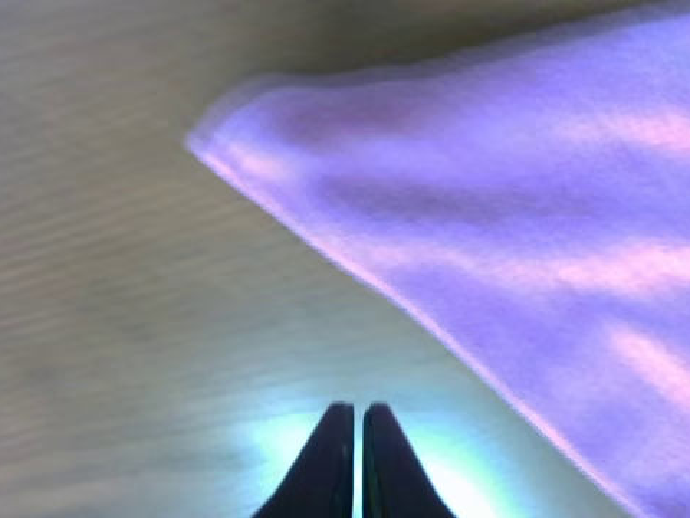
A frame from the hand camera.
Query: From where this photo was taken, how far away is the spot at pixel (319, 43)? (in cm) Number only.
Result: 19.7
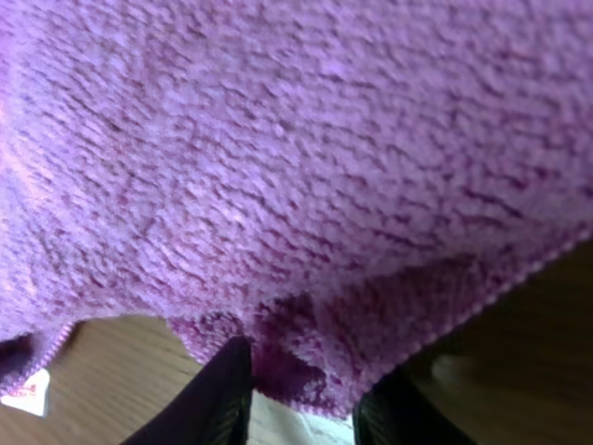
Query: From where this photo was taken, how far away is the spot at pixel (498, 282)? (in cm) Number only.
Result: 6.8
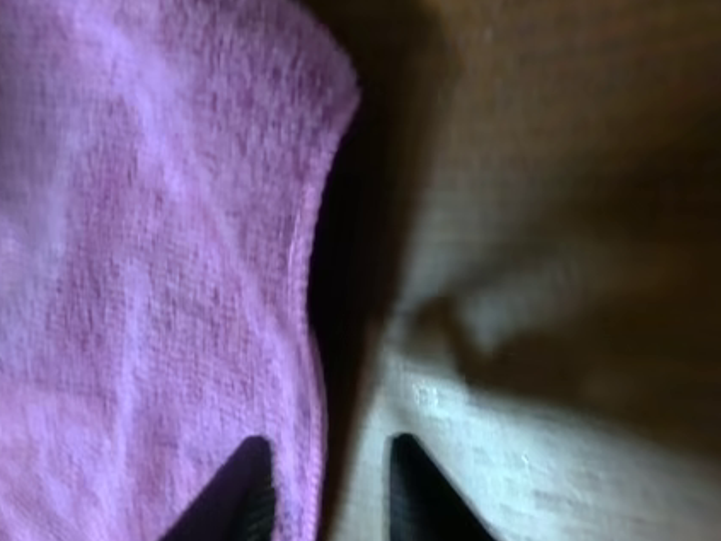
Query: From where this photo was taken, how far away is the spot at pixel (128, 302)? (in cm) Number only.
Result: 14.6
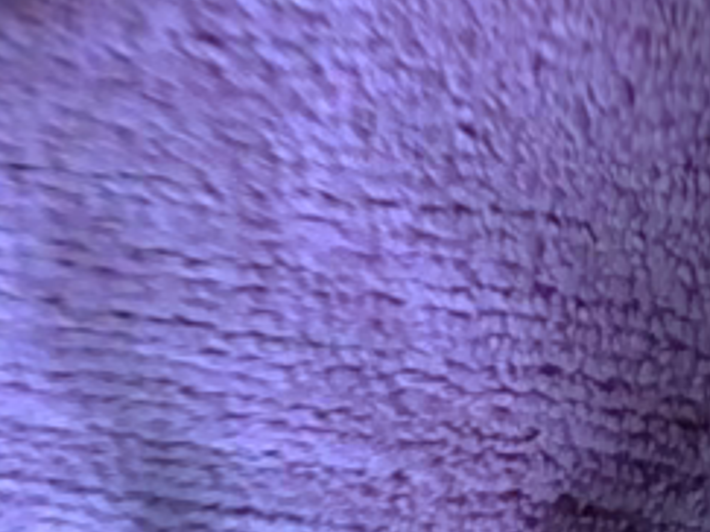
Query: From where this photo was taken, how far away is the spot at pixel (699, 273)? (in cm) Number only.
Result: 8.9
